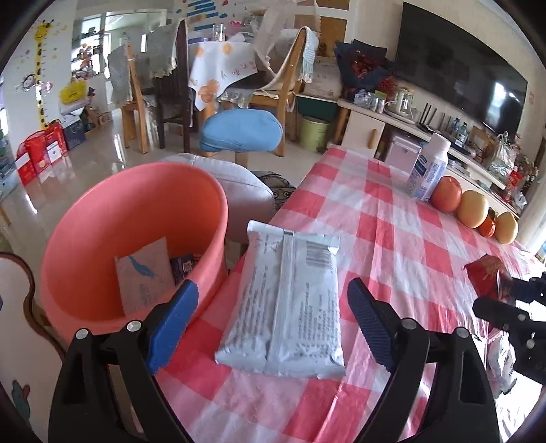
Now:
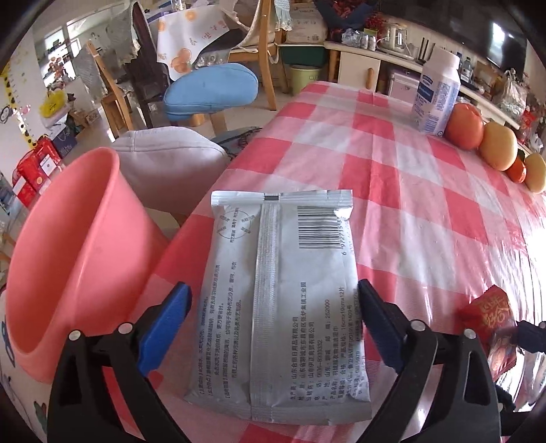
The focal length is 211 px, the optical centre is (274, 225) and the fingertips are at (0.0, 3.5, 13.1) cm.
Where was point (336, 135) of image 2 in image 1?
[354, 196]
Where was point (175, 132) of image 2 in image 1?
[237, 169]
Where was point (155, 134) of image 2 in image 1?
[217, 165]
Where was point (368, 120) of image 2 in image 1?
[375, 186]
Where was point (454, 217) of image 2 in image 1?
[429, 258]
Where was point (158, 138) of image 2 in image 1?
[220, 169]
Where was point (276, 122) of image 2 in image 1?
[312, 179]
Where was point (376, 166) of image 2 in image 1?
[379, 222]
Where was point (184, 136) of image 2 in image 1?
[244, 174]
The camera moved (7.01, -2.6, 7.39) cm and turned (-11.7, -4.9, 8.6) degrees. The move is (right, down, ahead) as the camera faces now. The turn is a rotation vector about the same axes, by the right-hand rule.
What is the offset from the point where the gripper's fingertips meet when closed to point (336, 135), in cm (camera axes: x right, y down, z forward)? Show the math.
Match in image 1: (354, 196)
Lens distortion: large, but it has little effect on this depth
Corrected for the turn = (354, 196) rotated by (11.7, 4.9, -8.6) degrees = (372, 134)
Parallax in x = 372 − 336 = 36 px
Pixels from centre = 372 − 274 = 98 px
Depth = (focal length × move right − pixels from centre × move ahead) ÷ parallax = (211 × 7.01 − 98 × 7.39) ÷ 36 = (1479.11 − 724.22) ÷ 36 = 754.89 ÷ 36 = 21.0 cm
Right of the camera ≈ 6.8 cm
Down from the camera ≈ -9.9 cm
From the fingertips = (right, down, depth) − fingertips = (6.8, -9.9, 21.0) − (0.0, 3.5, 13.1) = (6.8, -13.4, 7.9) cm
Is that point where the fingertips would close? no
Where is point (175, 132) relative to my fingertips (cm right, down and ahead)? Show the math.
Match in image 1: (237, 169)
Lens distortion: too large to triangulate
Depth ≈ 21.9 cm
Right of the camera ≈ -12.1 cm
Down from the camera ≈ -11.5 cm
From the fingertips = (right, down, depth) − fingertips = (-12.1, -11.5, 21.9) − (0.0, 3.5, 13.1) = (-12.1, -15.0, 8.8) cm
Is that point where the fingertips would close? no
